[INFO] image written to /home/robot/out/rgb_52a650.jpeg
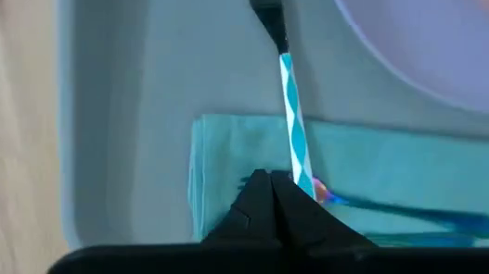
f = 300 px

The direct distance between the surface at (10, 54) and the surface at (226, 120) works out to 13.6 centimetres.
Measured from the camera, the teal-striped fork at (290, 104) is 18.6 centimetres away.
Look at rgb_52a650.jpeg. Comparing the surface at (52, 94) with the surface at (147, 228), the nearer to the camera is the surface at (52, 94).
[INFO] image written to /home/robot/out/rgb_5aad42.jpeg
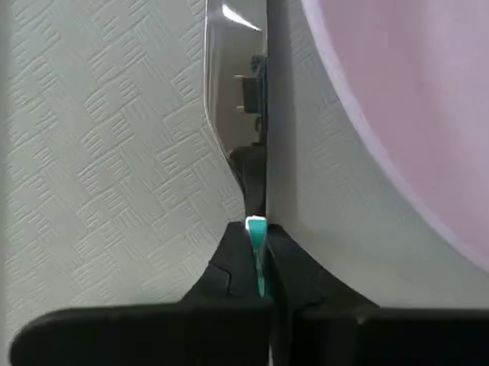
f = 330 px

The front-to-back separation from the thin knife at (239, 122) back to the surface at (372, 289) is 2.3 centimetres.
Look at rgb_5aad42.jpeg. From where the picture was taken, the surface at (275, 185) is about 10.7 centimetres away.
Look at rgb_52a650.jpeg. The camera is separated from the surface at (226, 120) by 19.1 centimetres.
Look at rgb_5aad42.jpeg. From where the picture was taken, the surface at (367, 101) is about 8.3 centimetres away.
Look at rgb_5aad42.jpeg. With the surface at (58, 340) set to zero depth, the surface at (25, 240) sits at 7.1 centimetres.
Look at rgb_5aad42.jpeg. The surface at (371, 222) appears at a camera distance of 11.4 centimetres.
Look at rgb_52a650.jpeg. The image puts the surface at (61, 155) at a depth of 20.1 centimetres.
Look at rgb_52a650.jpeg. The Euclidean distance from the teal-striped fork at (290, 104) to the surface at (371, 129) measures 5.9 centimetres.
